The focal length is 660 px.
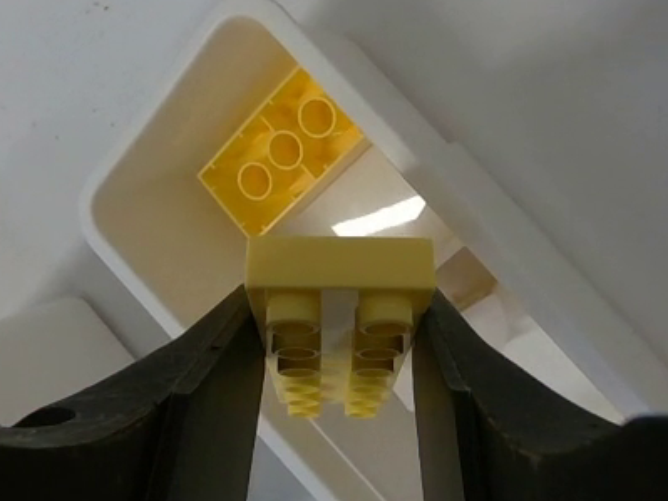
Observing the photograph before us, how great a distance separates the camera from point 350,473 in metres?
0.212

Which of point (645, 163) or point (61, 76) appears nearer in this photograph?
point (645, 163)

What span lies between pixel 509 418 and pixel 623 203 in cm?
15.1

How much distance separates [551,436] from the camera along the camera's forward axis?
2.68 inches

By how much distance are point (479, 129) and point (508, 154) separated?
13 millimetres

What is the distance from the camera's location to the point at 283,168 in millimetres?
216

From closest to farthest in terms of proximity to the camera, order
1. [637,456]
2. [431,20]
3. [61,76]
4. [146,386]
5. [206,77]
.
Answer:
[637,456] → [146,386] → [206,77] → [431,20] → [61,76]

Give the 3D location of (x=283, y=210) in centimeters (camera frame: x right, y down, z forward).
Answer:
(-1.7, -1.4, 22.0)

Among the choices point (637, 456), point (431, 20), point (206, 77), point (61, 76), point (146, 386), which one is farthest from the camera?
point (61, 76)

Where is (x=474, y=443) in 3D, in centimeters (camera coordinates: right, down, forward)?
(1.5, 2.0, 6.9)

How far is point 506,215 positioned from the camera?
205 mm

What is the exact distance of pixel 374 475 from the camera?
0.218 m

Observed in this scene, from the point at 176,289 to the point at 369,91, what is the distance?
0.088 meters

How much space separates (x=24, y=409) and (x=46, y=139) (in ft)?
0.373

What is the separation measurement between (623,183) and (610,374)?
7.1cm

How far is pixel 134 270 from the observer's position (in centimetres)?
20.6

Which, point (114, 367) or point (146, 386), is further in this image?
point (114, 367)

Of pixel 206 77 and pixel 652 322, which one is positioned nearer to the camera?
pixel 206 77

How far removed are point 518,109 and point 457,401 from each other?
5.78 inches

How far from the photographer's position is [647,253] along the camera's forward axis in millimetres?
205

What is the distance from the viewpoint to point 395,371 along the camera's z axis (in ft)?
0.480

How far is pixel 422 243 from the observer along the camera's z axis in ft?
0.386

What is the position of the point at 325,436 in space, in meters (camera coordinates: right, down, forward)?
(-0.002, 0.060, 0.215)
